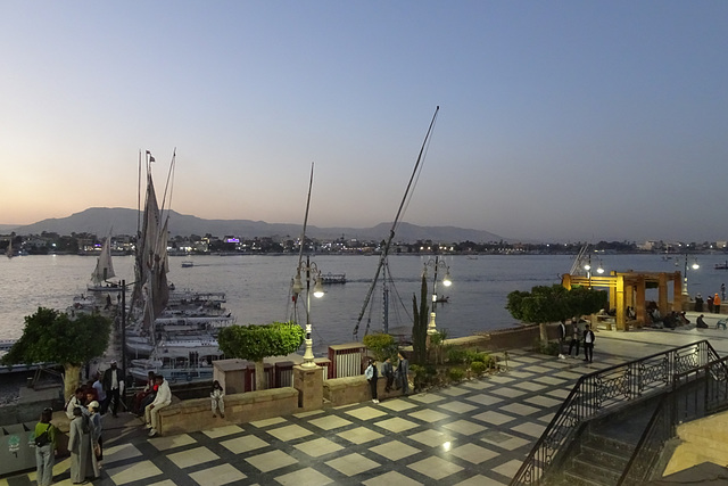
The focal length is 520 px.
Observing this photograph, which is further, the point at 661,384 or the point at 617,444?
the point at 661,384

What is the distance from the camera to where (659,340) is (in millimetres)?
23500

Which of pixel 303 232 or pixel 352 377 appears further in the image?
pixel 303 232

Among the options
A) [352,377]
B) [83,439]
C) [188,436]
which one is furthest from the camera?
[352,377]

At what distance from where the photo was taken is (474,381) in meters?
16.5

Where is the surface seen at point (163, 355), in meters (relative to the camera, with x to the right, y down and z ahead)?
(-16.13, 9.05, 41.97)

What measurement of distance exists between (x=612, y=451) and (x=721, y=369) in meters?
3.42

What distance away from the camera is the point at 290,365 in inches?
590

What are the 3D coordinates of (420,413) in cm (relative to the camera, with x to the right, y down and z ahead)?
(142, 431, 1320)

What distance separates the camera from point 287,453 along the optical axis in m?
10.5

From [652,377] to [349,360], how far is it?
325 inches

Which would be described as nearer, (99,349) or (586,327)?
(99,349)

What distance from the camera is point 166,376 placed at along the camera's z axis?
122 feet

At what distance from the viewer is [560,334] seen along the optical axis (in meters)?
21.1

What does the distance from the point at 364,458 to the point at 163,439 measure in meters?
4.41

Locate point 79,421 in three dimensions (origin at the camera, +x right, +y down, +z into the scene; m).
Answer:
(-4.98, 3.12, 9.13)

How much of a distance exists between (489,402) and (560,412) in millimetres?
5211

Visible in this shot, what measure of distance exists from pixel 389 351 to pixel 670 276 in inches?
865

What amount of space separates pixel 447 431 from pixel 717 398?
5.45 m

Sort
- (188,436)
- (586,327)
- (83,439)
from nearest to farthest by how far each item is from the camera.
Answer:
(83,439) → (188,436) → (586,327)

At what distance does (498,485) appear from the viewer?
9.01 metres

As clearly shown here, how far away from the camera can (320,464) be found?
9.93m

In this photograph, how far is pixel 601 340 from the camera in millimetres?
23953
